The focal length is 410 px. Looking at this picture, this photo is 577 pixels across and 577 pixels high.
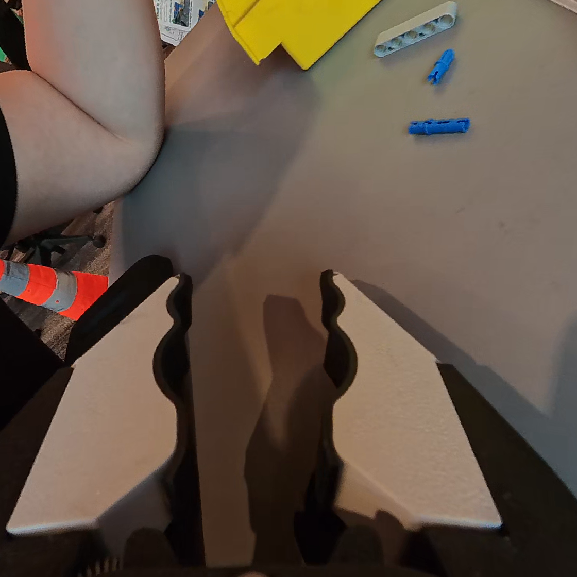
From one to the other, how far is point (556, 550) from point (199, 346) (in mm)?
174

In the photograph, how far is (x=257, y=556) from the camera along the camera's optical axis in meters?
0.14

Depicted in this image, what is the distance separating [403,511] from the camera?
2.49 inches

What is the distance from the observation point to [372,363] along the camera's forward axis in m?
0.09

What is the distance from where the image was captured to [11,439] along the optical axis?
0.07m

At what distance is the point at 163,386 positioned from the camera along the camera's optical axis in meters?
0.09

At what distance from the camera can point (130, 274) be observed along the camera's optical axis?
25.4cm

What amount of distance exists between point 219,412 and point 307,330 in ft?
0.18

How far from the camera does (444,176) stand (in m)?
0.17

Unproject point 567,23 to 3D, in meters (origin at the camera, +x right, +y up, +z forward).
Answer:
(0.100, 0.095, 0.165)

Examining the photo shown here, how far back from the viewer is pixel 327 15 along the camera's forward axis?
24.3 cm

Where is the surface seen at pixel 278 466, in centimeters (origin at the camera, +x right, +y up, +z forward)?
(-0.5, -6.7, 15.1)

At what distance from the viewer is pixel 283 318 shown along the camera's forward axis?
0.18 meters

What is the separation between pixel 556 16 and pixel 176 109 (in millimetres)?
305

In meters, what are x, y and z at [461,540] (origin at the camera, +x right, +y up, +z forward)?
(0.025, -0.037, 0.060)
